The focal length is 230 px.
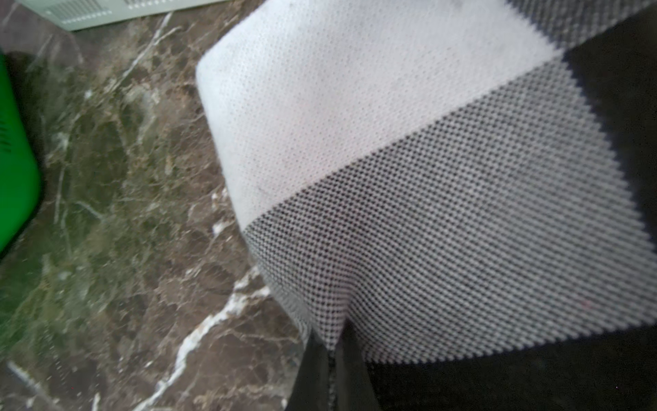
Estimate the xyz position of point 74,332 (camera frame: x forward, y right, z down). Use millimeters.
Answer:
(169, -185, 87)

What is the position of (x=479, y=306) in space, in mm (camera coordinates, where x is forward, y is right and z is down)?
(83, 56, 34)

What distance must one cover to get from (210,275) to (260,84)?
0.100 m

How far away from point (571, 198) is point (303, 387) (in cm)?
9.7

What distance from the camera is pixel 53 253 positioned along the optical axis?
0.184 meters

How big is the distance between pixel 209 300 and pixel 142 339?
0.198 feet

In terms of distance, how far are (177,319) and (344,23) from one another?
0.172m

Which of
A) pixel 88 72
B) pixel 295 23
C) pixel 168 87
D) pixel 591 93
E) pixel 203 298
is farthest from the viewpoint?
pixel 88 72

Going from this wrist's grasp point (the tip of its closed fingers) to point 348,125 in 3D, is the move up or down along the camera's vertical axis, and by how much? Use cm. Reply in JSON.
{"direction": "up", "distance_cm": 8.1}

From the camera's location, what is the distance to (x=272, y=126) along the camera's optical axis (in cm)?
10.2

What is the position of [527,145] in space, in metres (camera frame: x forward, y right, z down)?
(0.074, 0.065, -0.018)

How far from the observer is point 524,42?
7.6 centimetres

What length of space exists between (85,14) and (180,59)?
99 millimetres

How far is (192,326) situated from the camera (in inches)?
5.29

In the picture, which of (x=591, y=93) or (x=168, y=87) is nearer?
(x=591, y=93)

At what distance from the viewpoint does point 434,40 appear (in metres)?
0.085

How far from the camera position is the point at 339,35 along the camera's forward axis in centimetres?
9.7

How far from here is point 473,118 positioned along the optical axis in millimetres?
78

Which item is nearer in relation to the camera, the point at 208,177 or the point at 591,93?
the point at 591,93

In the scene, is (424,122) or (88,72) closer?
(424,122)

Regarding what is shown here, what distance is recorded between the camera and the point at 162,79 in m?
0.155

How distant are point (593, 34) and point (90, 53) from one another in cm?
30.0

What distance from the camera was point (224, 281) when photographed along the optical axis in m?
0.129

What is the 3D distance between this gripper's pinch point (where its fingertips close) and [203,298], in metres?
0.081

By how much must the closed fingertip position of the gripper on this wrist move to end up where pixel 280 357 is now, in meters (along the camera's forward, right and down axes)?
(0.020, -0.023, 0.020)

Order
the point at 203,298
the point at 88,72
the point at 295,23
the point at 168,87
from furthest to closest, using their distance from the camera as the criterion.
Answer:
the point at 88,72, the point at 168,87, the point at 203,298, the point at 295,23

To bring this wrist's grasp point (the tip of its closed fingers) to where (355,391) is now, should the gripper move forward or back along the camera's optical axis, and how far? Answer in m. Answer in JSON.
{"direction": "back", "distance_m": 0.032}
